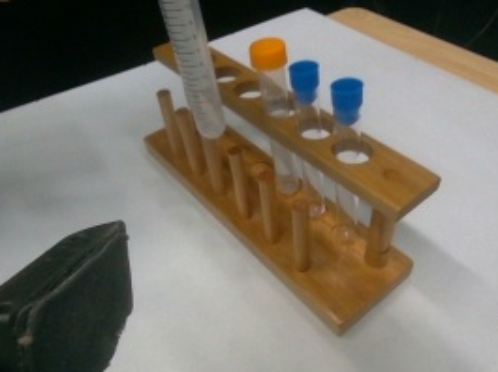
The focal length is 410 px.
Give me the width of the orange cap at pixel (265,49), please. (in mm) 20 mm
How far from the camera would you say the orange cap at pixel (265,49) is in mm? 224 mm
